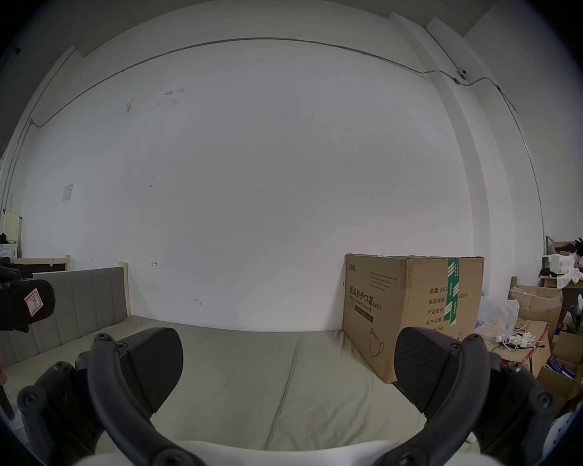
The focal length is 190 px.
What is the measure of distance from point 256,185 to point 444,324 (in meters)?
1.239

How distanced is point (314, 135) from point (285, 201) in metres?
0.526

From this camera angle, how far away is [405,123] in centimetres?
130.5

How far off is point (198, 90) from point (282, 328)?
196.4 cm

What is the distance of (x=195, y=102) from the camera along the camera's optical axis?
1.179 m

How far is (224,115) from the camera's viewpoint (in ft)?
3.892

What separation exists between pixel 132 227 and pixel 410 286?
1.652 m

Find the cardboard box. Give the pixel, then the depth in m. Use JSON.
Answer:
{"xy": [414, 297], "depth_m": 0.553}

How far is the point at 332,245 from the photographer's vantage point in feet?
3.852

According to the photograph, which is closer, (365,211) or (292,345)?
(292,345)

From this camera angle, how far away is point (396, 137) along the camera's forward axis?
128.1 cm

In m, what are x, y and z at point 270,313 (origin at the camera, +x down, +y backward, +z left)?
(0.494, -1.101, 0.126)

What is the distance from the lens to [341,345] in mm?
888

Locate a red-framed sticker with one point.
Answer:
[33, 303]

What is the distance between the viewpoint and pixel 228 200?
3.736 feet

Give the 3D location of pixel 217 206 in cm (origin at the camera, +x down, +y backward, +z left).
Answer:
(-16.8, -112.8, 46.6)

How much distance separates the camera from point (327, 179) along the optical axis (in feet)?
3.952

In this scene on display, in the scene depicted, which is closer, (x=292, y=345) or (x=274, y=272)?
(x=292, y=345)

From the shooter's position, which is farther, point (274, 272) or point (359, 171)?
point (359, 171)
